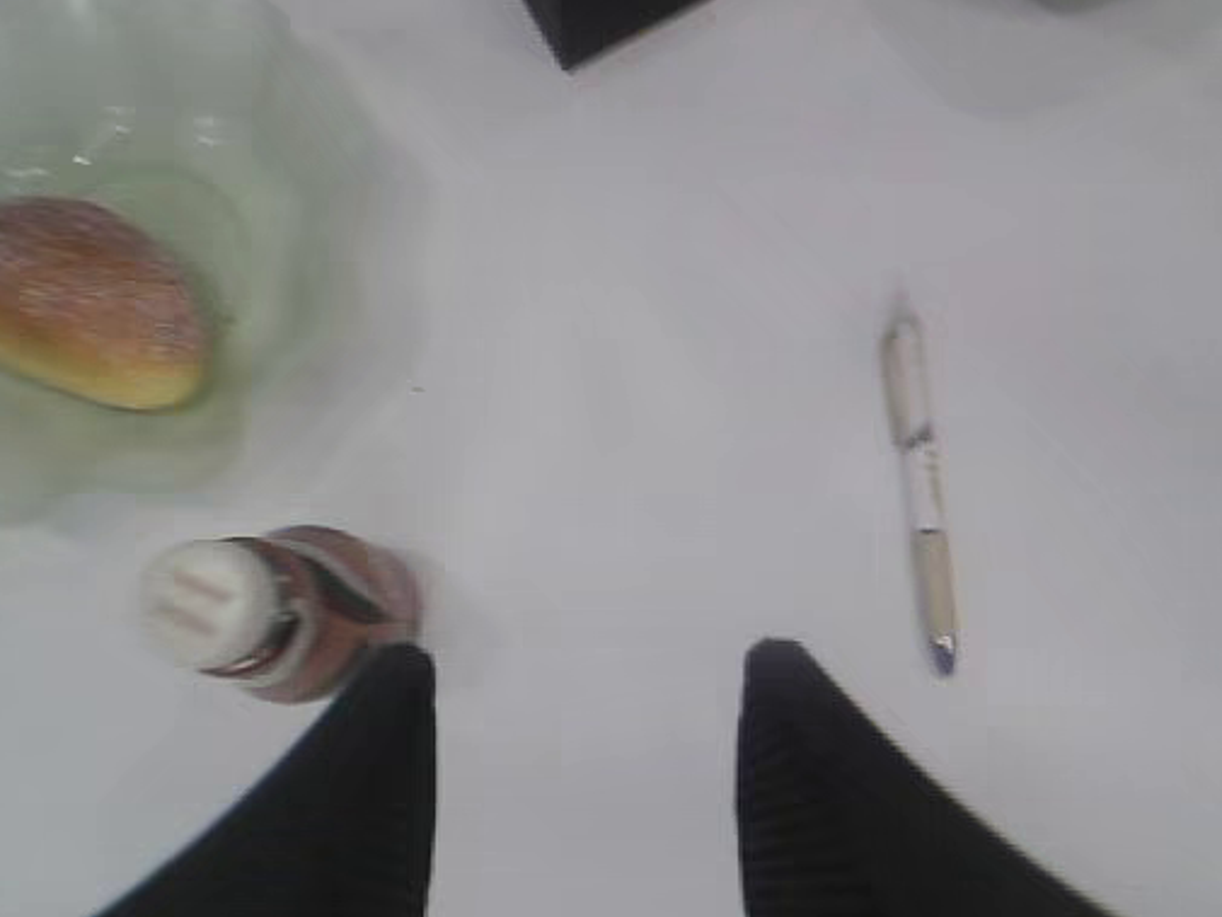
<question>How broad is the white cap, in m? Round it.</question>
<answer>0.03 metres</answer>
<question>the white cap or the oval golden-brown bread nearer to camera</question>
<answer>the white cap</answer>
